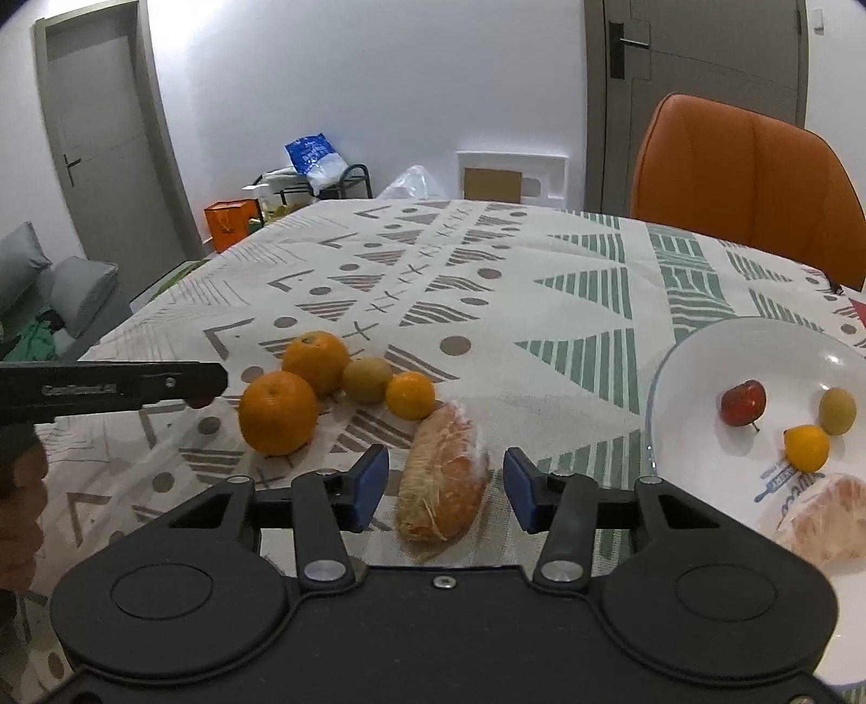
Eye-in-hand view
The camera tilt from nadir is 50°.
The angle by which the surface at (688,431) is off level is 43°.
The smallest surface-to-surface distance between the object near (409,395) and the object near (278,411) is 1.4 in.
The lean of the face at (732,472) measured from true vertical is 86°.
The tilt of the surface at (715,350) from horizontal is 40°.
